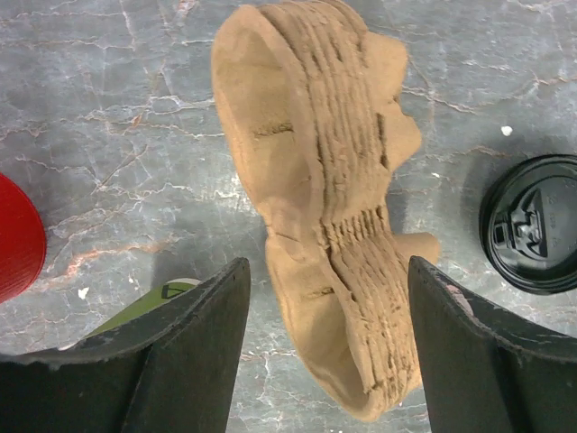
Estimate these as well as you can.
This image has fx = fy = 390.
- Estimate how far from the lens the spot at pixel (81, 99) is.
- approx. 0.272 m
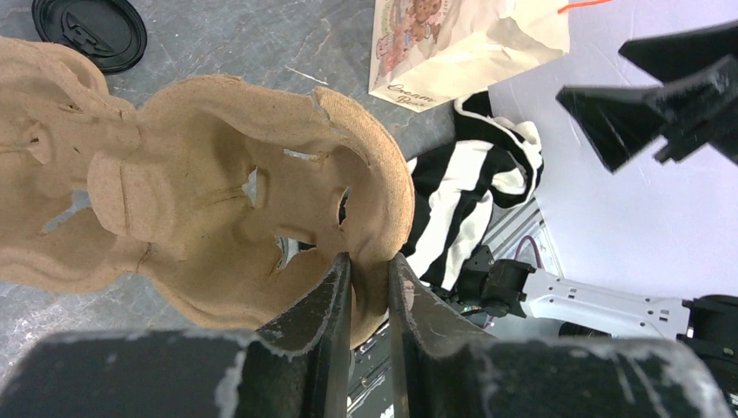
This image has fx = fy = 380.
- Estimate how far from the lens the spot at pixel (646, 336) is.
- approx. 0.458 m
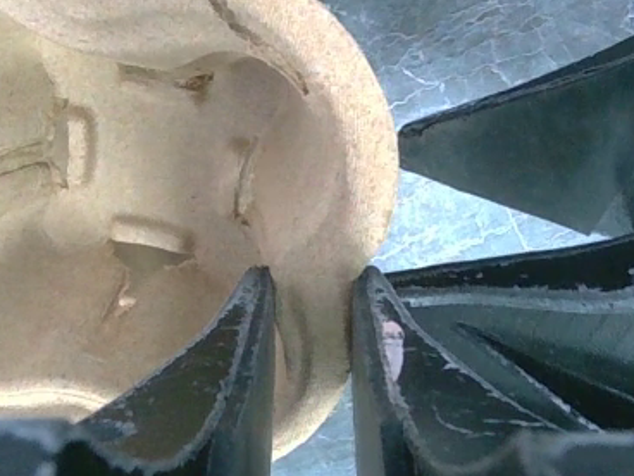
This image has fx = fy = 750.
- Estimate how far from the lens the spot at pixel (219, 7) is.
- approx. 0.113 m
